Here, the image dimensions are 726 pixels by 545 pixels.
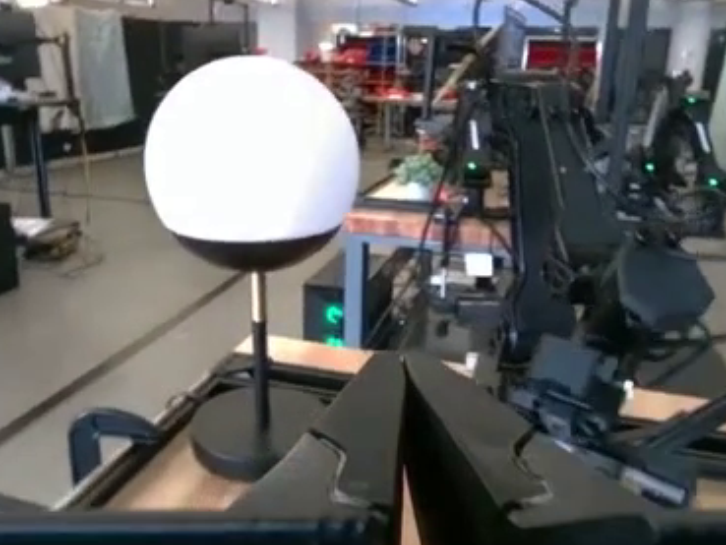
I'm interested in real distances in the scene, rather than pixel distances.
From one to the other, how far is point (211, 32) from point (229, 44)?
162 mm

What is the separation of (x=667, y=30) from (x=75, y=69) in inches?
169.14

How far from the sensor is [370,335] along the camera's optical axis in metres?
2.100

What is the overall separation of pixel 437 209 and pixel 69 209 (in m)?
4.033

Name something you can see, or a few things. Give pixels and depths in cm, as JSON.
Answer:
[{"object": "globe lamp", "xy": [254, 166], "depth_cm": 54.7}]

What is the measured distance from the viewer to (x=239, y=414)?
2.372 feet

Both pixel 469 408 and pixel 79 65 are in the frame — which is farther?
pixel 79 65

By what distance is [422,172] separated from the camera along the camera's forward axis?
2098 mm

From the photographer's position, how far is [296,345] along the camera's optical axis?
935 millimetres

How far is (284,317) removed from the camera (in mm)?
3026

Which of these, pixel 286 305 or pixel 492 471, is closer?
pixel 492 471

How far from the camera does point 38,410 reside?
2.417 m

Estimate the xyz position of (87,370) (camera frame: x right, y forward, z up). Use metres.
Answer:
(-1.191, 2.728, -0.426)

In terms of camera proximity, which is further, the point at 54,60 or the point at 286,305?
the point at 54,60

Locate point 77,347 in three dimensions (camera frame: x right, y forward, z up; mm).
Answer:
(-1327, 2935, -348)

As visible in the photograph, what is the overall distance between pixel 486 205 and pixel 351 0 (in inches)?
149.97

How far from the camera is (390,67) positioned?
4.929m

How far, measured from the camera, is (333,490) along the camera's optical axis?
0.061 m
